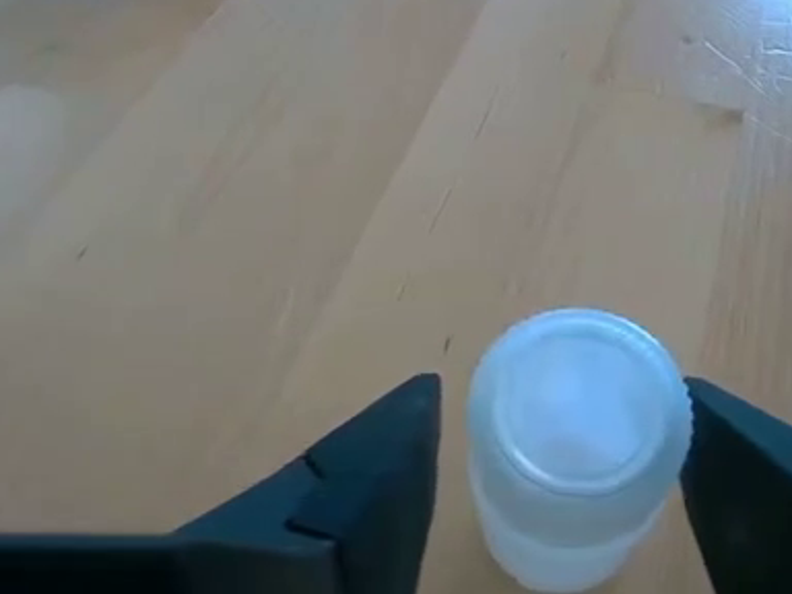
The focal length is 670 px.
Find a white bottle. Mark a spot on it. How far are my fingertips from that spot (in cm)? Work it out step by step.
Where the fingertips would meet: at (554, 399), depth: about 11.0 cm
White bottle: at (580, 413), depth: about 9.2 cm
Ahead = object depth - fingertip depth = 9.2 - 11.0 = -1.8 cm
Right of the fingertips: about 0.2 cm
Down from the fingertips: about -0.1 cm
Distance = sqrt(ahead^2 + right^2 + down^2) = sqrt((-1.8)^2 + 0.2^2 + (-0.1)^2) = 1.8 cm
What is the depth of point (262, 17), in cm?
23.8
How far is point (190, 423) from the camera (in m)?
0.156
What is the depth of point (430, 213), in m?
0.189
